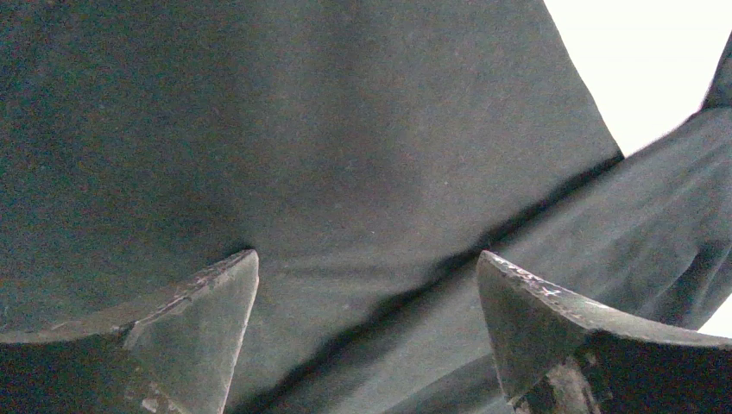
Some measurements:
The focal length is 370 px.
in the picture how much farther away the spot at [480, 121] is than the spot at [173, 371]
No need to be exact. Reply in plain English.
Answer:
My estimate is 8cm.
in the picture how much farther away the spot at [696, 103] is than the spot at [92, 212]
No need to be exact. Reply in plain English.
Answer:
My estimate is 12cm.
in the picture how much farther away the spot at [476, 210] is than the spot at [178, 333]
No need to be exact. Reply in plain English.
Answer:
My estimate is 10cm.
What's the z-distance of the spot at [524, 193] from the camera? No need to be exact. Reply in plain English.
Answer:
It's about 20cm away.
